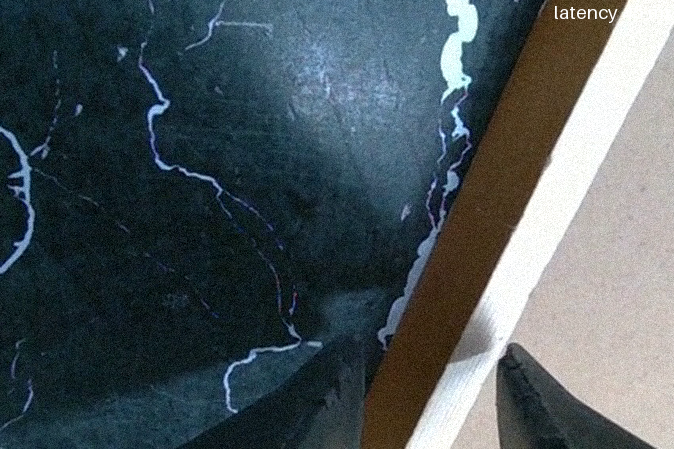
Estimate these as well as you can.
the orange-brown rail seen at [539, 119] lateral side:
right
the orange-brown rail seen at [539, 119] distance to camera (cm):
13.5
